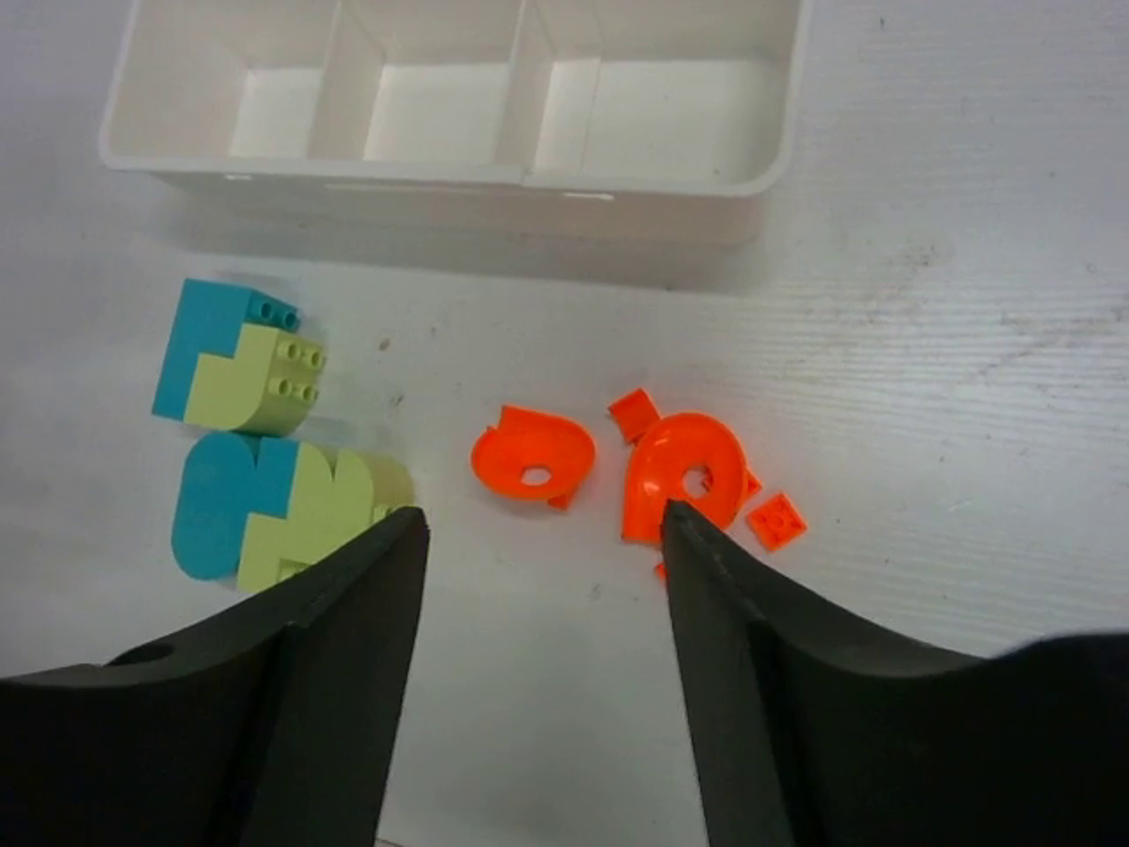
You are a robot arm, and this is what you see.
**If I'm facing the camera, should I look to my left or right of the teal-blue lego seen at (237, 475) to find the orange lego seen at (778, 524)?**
Left.

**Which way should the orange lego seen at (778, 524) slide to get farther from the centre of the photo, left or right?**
Right.

